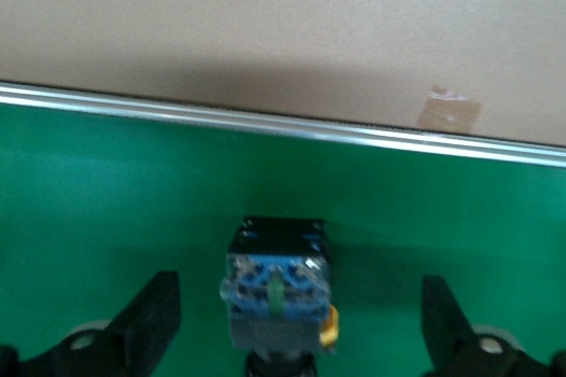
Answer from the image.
What lateral offset do the fingertips have to make up to be aligned with the button at (x=278, y=289) (cm)? Positive means right.
-1.1
Please report the distance between the lens and the button at (x=278, y=289). In cm, please.
16.9
